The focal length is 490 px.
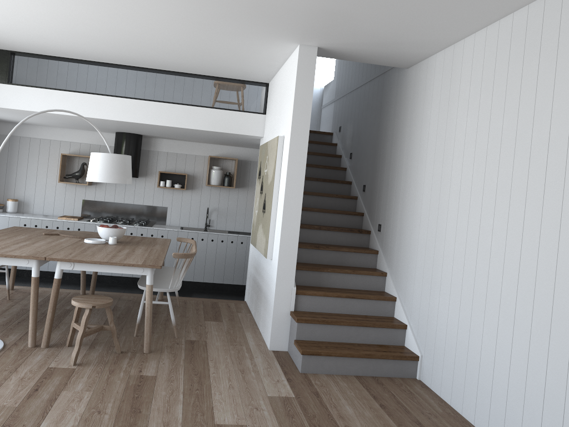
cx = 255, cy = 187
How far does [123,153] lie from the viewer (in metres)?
7.52

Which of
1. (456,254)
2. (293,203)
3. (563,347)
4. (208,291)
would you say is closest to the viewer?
(563,347)

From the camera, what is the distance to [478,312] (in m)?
3.43

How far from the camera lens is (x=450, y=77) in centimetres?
415

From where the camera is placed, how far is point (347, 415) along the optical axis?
3335mm

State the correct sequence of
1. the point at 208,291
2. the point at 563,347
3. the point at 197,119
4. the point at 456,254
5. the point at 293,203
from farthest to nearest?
the point at 208,291
the point at 197,119
the point at 293,203
the point at 456,254
the point at 563,347

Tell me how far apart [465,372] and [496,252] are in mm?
925

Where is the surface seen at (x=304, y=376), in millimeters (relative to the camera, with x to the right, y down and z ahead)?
(398, 1529, 3975)

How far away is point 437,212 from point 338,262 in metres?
1.38

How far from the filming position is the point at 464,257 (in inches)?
145

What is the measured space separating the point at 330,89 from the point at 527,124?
499 cm

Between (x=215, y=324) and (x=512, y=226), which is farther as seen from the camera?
(x=215, y=324)

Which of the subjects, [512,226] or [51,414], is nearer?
[51,414]

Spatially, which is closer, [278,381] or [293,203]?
[278,381]

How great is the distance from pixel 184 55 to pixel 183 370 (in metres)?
3.24

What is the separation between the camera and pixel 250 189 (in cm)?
820

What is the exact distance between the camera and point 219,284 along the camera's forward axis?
7578 millimetres

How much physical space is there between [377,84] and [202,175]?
134 inches

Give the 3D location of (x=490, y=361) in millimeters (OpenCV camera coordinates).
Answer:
(1556, 1156, 3254)

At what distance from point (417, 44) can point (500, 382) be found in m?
2.72

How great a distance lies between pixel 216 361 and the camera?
4.11 metres

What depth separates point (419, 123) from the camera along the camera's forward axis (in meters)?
4.64

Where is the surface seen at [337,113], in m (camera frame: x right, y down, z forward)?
(1.22, -1.10, 7.38)
